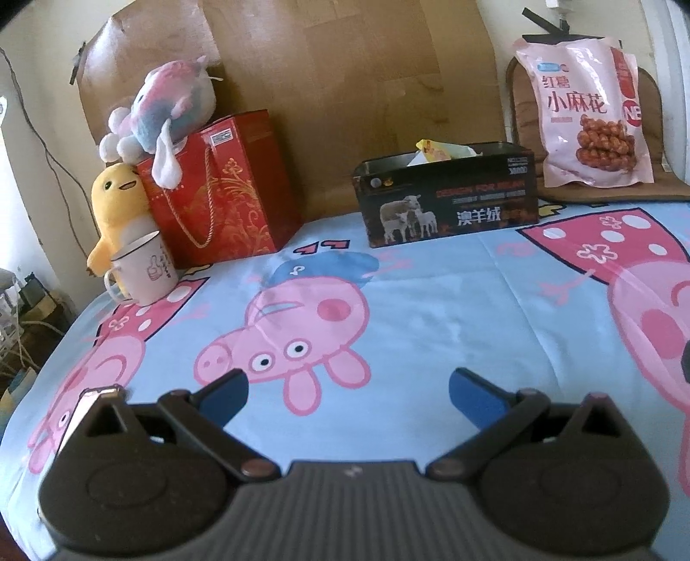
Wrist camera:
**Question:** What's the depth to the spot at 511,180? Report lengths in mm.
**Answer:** 295 millimeters

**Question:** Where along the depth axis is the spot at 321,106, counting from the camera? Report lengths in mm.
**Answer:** 426 millimeters

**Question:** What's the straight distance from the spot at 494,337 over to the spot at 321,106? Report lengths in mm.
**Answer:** 413 millimeters

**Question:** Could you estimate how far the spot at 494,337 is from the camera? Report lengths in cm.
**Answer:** 20.2 centimeters

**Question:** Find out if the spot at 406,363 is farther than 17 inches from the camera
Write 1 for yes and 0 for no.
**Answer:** 0

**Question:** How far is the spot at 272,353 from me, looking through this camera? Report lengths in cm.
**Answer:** 25.0 centimeters

